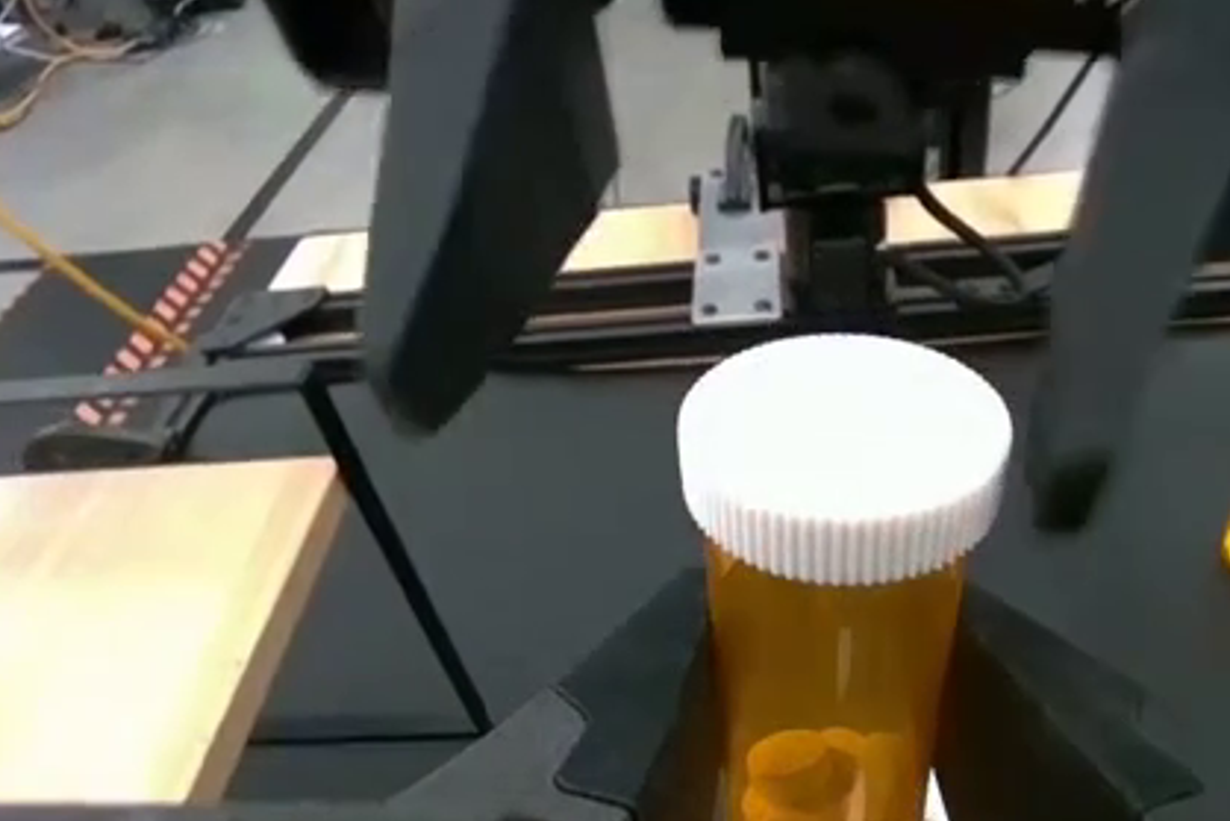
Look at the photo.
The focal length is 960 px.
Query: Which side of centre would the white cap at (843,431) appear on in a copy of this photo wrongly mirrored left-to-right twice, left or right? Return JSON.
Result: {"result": "right"}
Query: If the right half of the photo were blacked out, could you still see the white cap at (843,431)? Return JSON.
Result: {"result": "no"}
